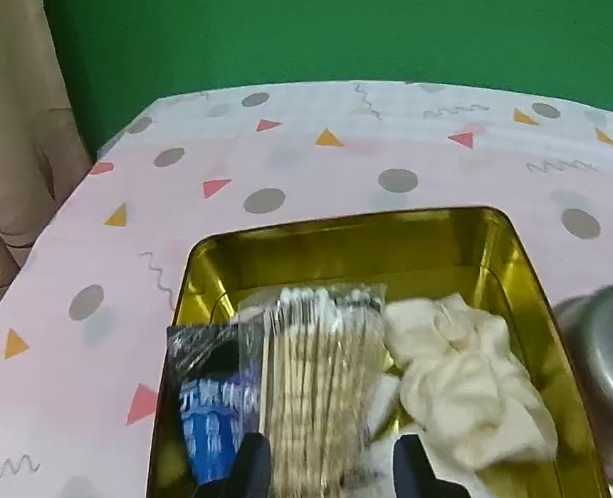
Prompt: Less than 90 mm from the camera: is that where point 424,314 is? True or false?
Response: false

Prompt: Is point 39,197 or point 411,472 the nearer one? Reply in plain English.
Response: Of point 39,197 and point 411,472, the one in front from the camera's view is point 411,472.

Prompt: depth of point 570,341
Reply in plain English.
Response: Along the camera's viewing axis, point 570,341 is 182 mm out.

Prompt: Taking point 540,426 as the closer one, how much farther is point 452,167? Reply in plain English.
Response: The additional distance from the camera to point 452,167, beyond point 540,426, is 192 mm.

